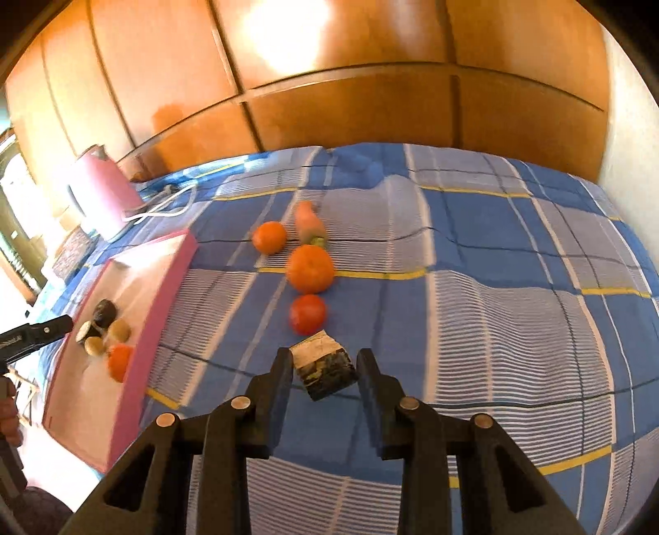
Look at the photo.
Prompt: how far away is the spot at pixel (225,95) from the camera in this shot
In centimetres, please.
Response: 36.8 centimetres

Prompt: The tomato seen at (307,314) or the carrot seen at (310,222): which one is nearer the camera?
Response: the tomato

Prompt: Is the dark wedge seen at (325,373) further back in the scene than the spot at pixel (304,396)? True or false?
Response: false

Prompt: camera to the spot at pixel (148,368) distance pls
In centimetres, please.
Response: 18.3 centimetres

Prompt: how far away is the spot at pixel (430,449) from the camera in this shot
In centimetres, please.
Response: 5.4 centimetres

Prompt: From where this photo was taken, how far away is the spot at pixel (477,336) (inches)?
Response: 5.7 inches

